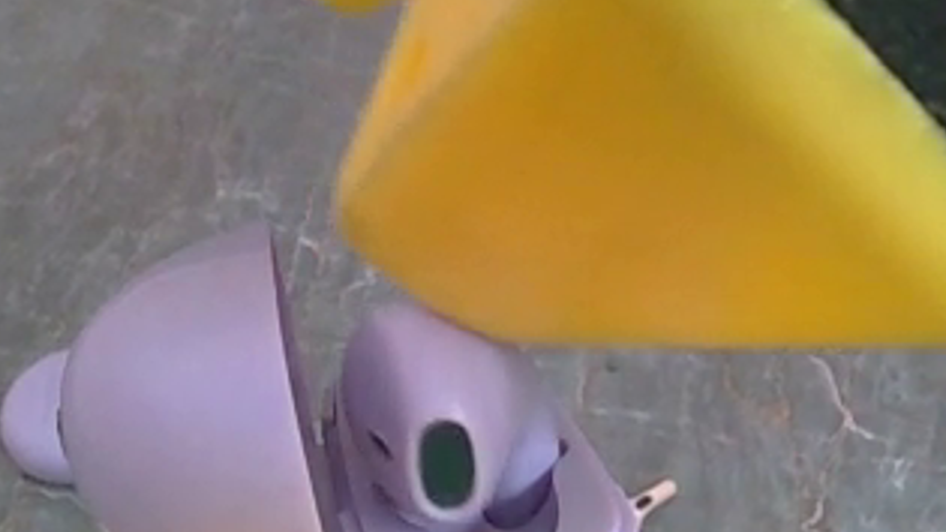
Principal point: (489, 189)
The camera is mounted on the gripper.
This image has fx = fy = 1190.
Assuming the axes x right, y down, z forward, what is the location of the rounded lilac earbud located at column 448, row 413 in inches relative to the camera?
-0.1, 0.6, 3.0
